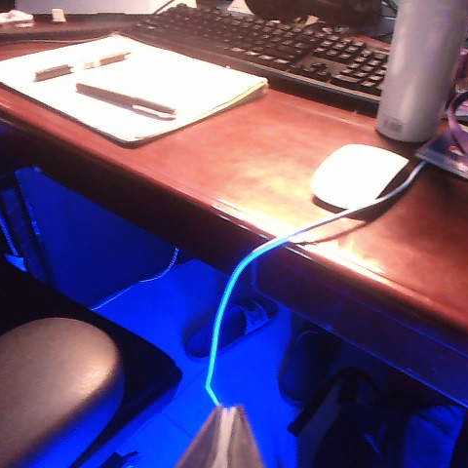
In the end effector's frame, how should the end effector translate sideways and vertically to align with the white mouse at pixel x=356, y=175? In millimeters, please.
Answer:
right by 79 mm, then down by 60 mm
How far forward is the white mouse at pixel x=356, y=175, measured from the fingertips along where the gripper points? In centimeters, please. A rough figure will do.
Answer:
~29 cm
